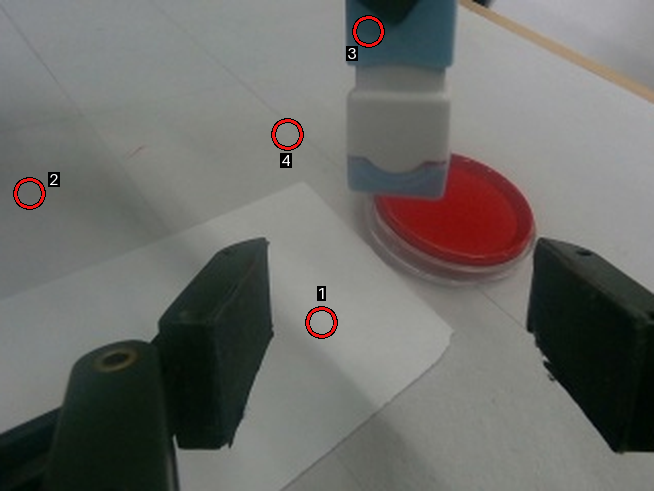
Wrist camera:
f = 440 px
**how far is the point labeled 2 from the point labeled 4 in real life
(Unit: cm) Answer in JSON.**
{"answer_cm": 12}

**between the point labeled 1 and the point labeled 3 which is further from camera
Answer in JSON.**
{"answer": "point labeled 1"}

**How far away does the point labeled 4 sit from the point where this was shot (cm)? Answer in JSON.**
{"answer_cm": 24}

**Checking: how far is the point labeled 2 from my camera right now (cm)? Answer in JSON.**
{"answer_cm": 19}

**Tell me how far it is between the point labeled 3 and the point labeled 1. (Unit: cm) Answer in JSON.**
{"answer_cm": 10}

